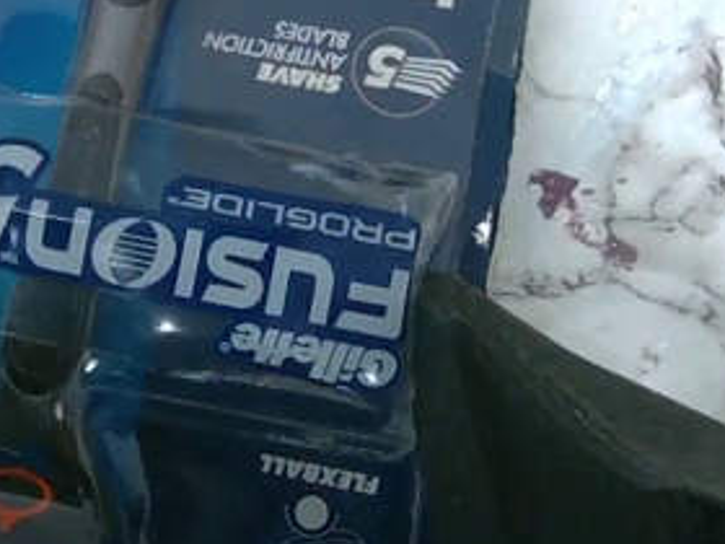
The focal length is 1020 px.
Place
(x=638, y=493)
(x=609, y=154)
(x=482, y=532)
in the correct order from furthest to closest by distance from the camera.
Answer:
(x=609, y=154) > (x=482, y=532) > (x=638, y=493)

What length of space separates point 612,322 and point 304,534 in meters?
0.079

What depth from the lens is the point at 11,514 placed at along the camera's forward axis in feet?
0.516

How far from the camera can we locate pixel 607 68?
0.197m

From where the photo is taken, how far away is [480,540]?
0.116 metres

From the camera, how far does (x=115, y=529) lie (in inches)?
6.33

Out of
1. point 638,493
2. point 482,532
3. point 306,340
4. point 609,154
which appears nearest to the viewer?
point 638,493

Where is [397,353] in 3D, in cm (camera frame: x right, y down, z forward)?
(0.5, 1.2, 15.8)

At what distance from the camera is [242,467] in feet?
0.535

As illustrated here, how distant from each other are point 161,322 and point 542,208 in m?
0.082

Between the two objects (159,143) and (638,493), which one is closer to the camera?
(638,493)

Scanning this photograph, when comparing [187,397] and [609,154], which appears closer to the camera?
[187,397]

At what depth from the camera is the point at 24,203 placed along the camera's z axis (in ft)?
0.518

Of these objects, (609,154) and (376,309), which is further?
(609,154)

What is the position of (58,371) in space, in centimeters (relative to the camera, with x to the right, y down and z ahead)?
(-4.8, 1.6, 15.9)

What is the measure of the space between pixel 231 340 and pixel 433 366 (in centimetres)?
3.9

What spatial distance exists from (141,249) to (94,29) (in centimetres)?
4.1

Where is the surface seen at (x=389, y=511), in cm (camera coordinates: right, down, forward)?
(0.3, 3.7, 16.3)

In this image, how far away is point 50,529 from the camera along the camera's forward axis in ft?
0.519

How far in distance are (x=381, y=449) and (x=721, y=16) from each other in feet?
0.335

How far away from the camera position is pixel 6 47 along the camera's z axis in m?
0.166

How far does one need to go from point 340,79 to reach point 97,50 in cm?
4.2

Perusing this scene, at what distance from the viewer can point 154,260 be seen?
15.8 centimetres
